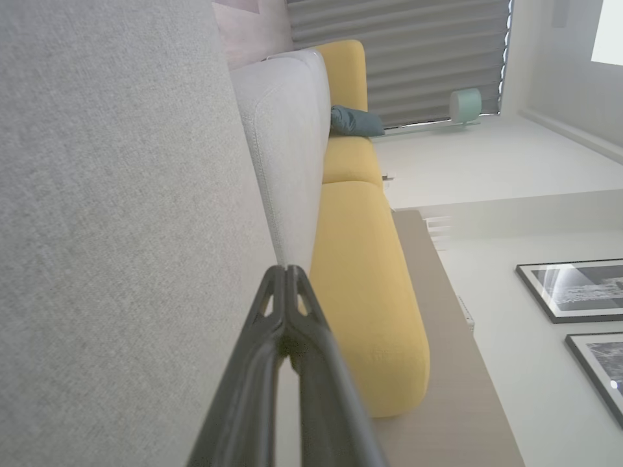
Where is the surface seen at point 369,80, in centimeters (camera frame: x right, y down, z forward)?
(61.2, -162.9, 349.5)

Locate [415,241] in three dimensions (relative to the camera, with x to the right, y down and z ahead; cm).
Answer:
(55.1, 4.5, 174.2)

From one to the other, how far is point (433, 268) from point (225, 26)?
57.74 inches

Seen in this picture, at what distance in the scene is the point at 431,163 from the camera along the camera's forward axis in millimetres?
2678

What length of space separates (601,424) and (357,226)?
1.096m

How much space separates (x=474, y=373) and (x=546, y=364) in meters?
0.517

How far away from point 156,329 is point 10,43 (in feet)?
0.503

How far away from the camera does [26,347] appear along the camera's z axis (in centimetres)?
11.0

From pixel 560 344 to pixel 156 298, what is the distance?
1.730m

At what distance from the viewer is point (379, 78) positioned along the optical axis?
11.414 feet

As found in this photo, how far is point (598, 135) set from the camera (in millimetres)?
2576

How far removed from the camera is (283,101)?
775 mm

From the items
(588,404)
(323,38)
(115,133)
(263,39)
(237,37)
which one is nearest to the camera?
(115,133)

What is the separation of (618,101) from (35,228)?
334.9 centimetres

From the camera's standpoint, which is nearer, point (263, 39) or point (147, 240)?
point (147, 240)

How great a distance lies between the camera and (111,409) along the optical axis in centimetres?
14.6

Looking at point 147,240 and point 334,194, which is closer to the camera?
point 147,240

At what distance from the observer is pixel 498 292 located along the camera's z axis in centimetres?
170.2

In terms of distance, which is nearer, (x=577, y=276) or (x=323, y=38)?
(x=577, y=276)

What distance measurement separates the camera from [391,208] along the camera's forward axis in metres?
2.081

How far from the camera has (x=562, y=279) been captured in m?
1.698

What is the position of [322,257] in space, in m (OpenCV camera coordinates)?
(0.039, 0.088, 1.149)

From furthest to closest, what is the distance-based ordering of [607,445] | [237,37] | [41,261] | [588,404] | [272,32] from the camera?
[272,32]
[237,37]
[588,404]
[607,445]
[41,261]
